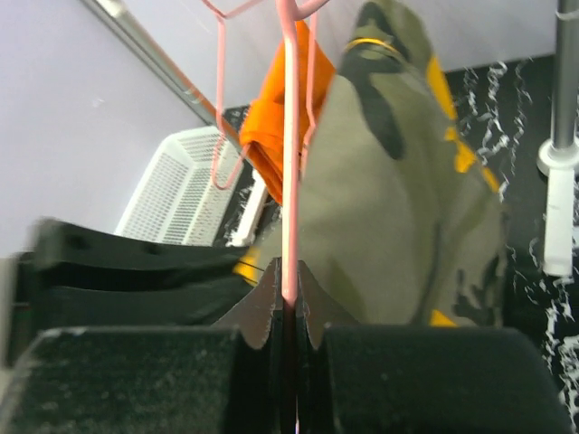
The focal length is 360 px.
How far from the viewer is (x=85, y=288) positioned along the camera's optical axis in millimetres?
150

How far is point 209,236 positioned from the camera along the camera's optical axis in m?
0.790

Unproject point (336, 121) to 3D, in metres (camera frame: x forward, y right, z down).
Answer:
(0.209, 0.026, -0.059)

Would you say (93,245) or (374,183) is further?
(374,183)

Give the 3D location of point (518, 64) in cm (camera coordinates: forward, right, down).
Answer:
(63.6, 41.1, -28.4)

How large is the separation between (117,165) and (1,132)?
0.242 meters

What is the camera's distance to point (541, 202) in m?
0.511

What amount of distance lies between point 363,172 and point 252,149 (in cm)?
38.1

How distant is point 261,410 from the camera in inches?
2.28

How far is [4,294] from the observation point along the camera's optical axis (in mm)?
139

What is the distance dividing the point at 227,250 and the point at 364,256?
0.233ft

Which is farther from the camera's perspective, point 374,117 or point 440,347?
point 374,117

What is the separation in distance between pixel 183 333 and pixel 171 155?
99.3 centimetres

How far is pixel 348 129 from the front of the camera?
0.203m

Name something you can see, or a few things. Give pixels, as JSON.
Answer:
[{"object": "trousers", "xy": [398, 208]}]

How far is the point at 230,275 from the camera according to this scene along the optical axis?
181 mm

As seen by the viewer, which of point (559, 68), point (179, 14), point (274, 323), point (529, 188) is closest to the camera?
point (274, 323)

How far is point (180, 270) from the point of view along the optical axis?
0.555 ft
